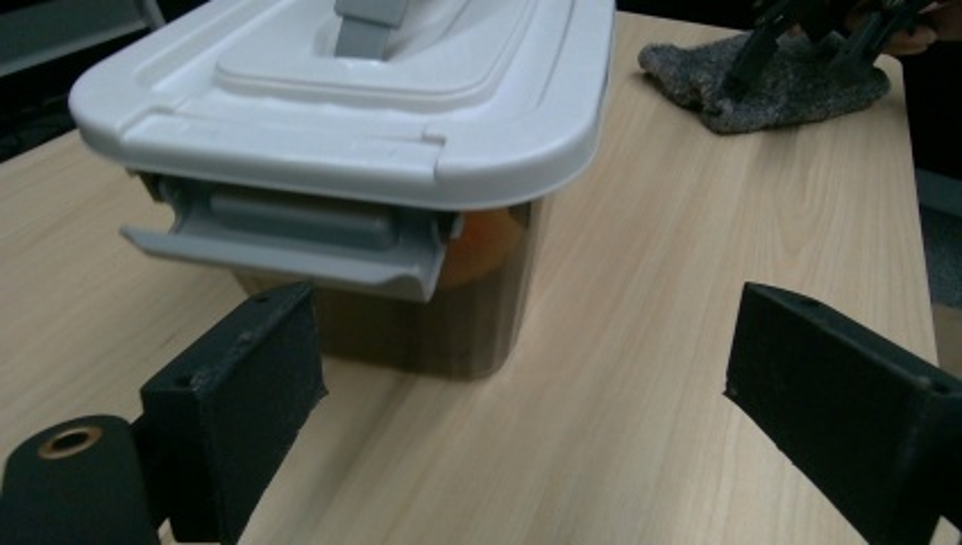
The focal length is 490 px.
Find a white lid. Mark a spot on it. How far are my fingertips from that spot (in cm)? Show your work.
Where the fingertips would meet: pixel (526, 301), depth: about 11.2 cm
White lid: pixel (452, 128), depth: about 13.3 cm
Forward = object depth - fingertip depth = 13.3 - 11.2 = 2.1 cm
Right of the fingertips: about -1.8 cm
Down from the fingertips: about -4.6 cm
Distance = sqrt(forward^2 + right^2 + down^2) = sqrt(2.1^2 + (-1.8)^2 + (-4.6)^2) = 5.4 cm
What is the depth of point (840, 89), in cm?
38.2
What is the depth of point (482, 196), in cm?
12.4
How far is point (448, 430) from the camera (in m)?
0.215
